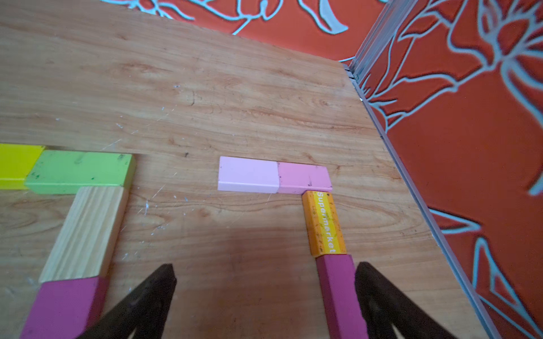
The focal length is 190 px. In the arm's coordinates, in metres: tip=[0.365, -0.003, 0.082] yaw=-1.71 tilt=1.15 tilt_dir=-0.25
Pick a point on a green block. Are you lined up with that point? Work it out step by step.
Green block: at (65, 171)
Going straight down, the gripper lands at: (246, 293)
Gap right in the picture: about -0.152 m
Gap up in the picture: about 0.070 m
Picture right, in the arm's axes = (cos(yaw), sin(yaw)) = (cos(-1.71), sin(-1.71)) = (-0.139, -0.990)
Picture up, in the arm's axes = (-sin(yaw), cos(yaw)) = (0.990, -0.139)
Move = gap right * picture right + gap up * picture up = -0.152 * (-0.139, -0.990) + 0.070 * (0.990, -0.139) = (0.090, 0.141) m
Target = tip + move = (0.365, -0.003) + (0.090, 0.141) = (0.455, 0.138) m
Distance to move = sqrt(0.090^2 + 0.141^2) = 0.167 m
Lined up (within 0.02 m)? 0.167 >= 0.02, so no
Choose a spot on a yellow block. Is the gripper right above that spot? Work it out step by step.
Yellow block: at (327, 243)
Going straight down, the gripper lands at: (246, 293)
Gap right in the picture: about 0.068 m
Gap up in the picture: about 0.037 m
Picture right, in the arm's axes = (cos(yaw), sin(yaw)) = (cos(-1.71), sin(-1.71)) = (-0.139, -0.990)
Picture up, in the arm's axes = (-sin(yaw), cos(yaw)) = (0.990, -0.139)
Move = gap right * picture right + gap up * picture up = 0.068 * (-0.139, -0.990) + 0.037 * (0.990, -0.139) = (0.027, -0.072) m
Target = tip + move = (0.365, -0.003) + (0.027, -0.072) = (0.392, -0.075) m
Distance to move = sqrt(0.027^2 + (-0.072)^2) = 0.077 m
Lined up (within 0.02 m)? 0.077 >= 0.02, so no
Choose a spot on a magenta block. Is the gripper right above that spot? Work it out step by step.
Magenta block: at (346, 320)
Going straight down, the gripper lands at: (246, 293)
Gap right in the picture: about 0.073 m
Gap up in the picture: about -0.015 m
Picture right, in the arm's axes = (cos(yaw), sin(yaw)) = (cos(-1.71), sin(-1.71)) = (-0.139, -0.990)
Picture up, in the arm's axes = (-sin(yaw), cos(yaw)) = (0.990, -0.139)
Move = gap right * picture right + gap up * picture up = 0.073 * (-0.139, -0.990) + (-0.015) * (0.990, -0.139) = (-0.025, -0.070) m
Target = tip + move = (0.365, -0.003) + (-0.025, -0.070) = (0.340, -0.073) m
Distance to move = sqrt((-0.025)^2 + (-0.070)^2) = 0.074 m
Lined up (within 0.02 m)? 0.074 >= 0.02, so no
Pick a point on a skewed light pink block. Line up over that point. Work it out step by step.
Skewed light pink block: at (244, 174)
Going straight down, the gripper lands at: (246, 293)
Gap right in the picture: about -0.012 m
Gap up in the picture: about 0.091 m
Picture right, in the arm's axes = (cos(yaw), sin(yaw)) = (cos(-1.71), sin(-1.71)) = (-0.139, -0.990)
Picture up, in the arm's axes = (-sin(yaw), cos(yaw)) = (0.990, -0.139)
Move = gap right * picture right + gap up * picture up = -0.012 * (-0.139, -0.990) + 0.091 * (0.990, -0.139) = (0.092, -0.001) m
Target = tip + move = (0.365, -0.003) + (0.092, -0.001) = (0.457, -0.004) m
Distance to move = sqrt(0.092^2 + (-0.001)^2) = 0.092 m
Lined up to begin with (within 0.02 m)? 0.092 >= 0.02, so no
